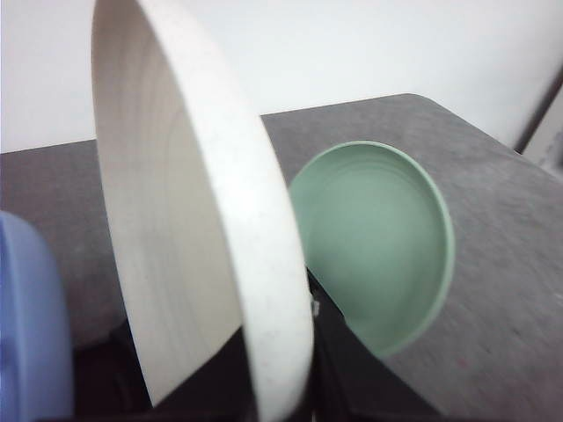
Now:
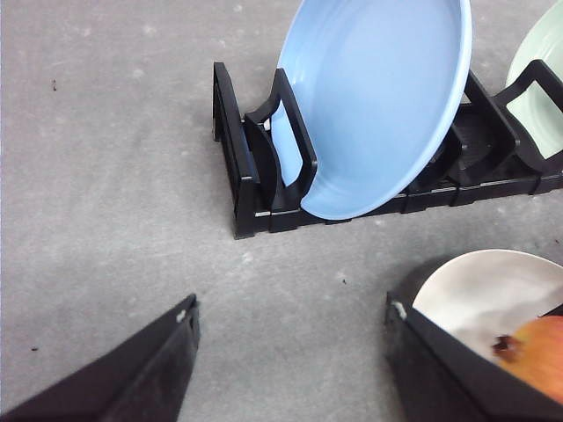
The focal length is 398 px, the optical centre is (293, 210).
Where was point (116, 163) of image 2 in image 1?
out of view
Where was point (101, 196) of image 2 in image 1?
out of view
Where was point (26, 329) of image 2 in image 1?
out of view
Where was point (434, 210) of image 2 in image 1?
out of view
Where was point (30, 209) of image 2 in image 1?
out of view
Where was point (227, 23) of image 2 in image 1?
out of view
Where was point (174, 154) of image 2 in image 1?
out of view
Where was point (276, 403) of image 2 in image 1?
out of view
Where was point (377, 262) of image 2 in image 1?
out of view
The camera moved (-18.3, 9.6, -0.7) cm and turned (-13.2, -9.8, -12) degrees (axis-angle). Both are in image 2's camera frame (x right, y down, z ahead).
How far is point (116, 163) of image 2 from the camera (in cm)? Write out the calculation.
Same point in image 1: out of view, so can't triangulate
Estimated depth ≈ 34.9 cm
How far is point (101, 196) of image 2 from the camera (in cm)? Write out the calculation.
Same point in image 1: out of view, so can't triangulate
Estimated depth ≈ 32.9 cm
